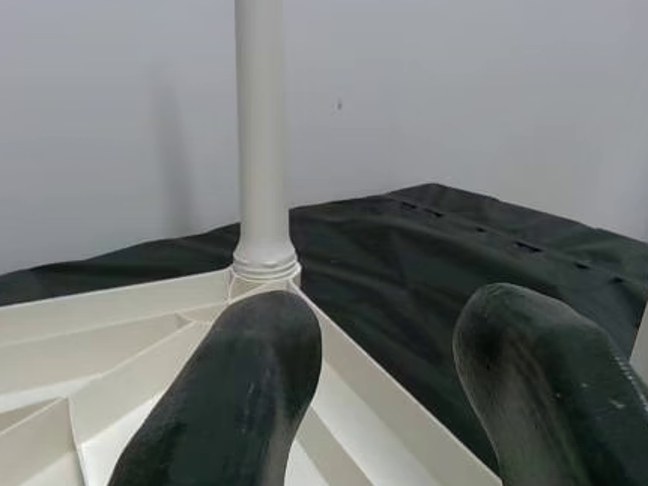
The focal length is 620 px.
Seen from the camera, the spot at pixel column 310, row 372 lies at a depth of 9.5 centimetres.
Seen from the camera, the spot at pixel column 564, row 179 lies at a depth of 87.8 centimetres.
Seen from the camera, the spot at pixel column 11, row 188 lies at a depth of 48.1 centimetres.
